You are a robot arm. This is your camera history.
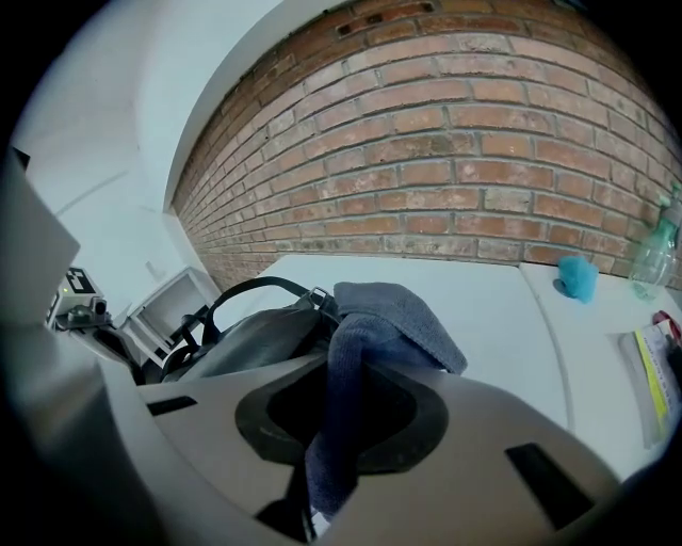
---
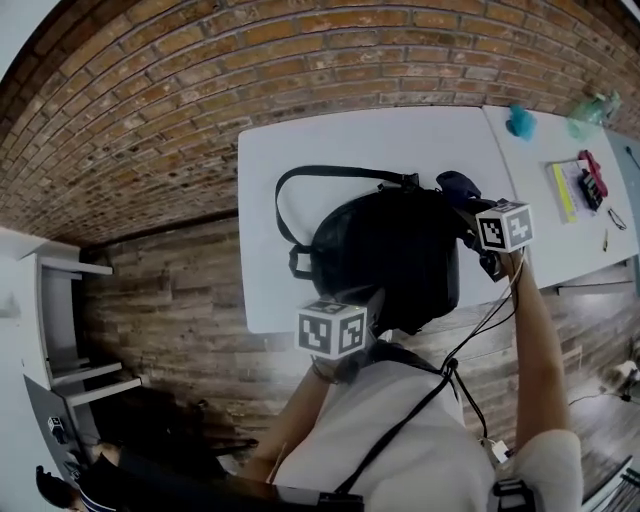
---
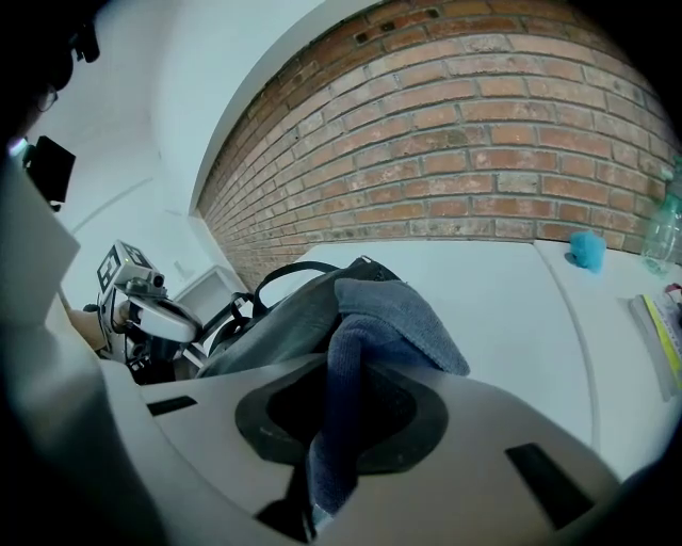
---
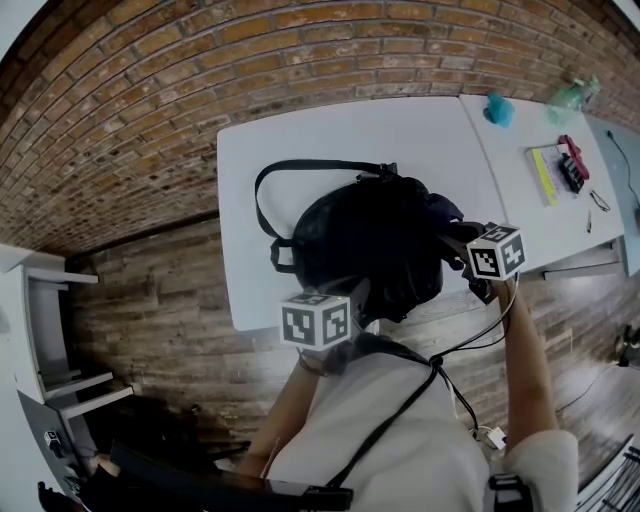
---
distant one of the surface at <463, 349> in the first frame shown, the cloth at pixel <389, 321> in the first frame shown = The surface at <463, 349> in the first frame shown.
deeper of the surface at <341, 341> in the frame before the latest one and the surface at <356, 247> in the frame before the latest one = The surface at <356, 247> in the frame before the latest one.
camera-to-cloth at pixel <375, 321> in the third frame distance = 100 mm.
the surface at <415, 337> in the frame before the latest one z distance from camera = 96 mm.
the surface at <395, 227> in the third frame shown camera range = 502 mm.
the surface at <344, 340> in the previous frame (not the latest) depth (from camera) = 93 mm.
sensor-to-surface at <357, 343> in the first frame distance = 93 mm.
